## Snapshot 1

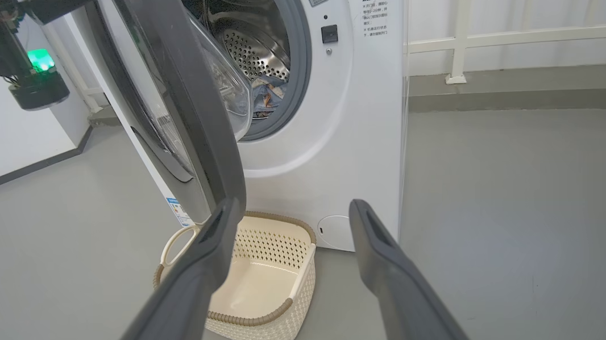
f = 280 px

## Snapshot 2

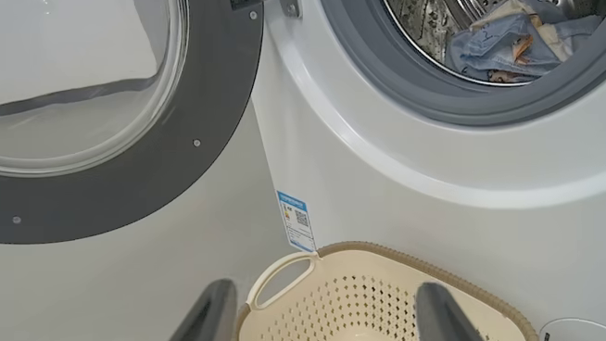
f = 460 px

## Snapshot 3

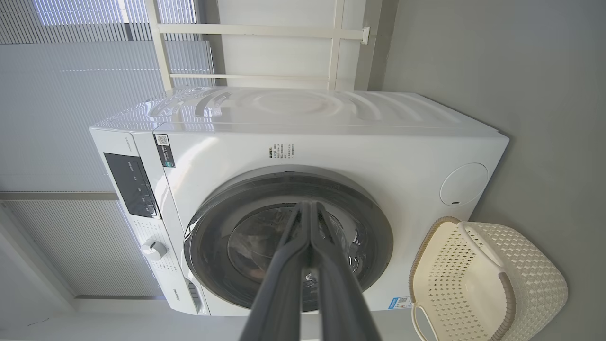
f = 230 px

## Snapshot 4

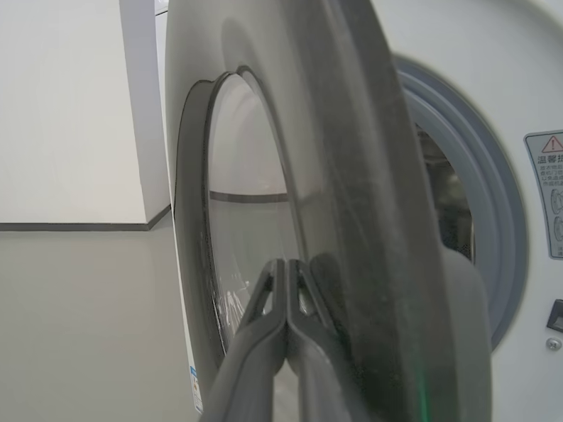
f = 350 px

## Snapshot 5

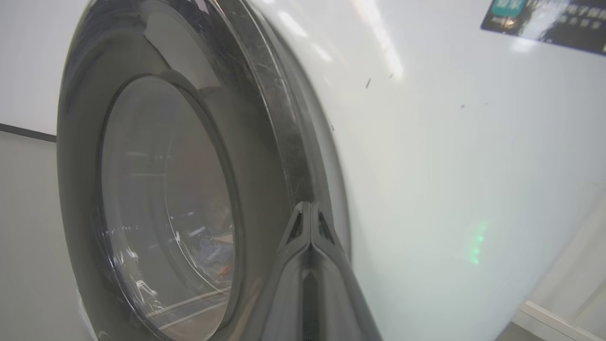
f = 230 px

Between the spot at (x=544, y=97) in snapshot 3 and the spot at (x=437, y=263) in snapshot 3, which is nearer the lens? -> the spot at (x=544, y=97) in snapshot 3
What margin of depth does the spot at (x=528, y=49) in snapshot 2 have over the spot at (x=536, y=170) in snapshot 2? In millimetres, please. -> ~67 mm
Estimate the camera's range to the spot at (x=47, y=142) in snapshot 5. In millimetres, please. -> ~1106 mm
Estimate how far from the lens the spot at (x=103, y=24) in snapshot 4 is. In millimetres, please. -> ~1223 mm
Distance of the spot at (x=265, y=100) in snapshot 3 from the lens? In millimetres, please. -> ~572 mm
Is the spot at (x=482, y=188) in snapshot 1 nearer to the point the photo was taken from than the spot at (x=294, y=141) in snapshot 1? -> nope
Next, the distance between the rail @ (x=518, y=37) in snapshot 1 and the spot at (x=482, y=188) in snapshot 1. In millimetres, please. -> ~591 mm
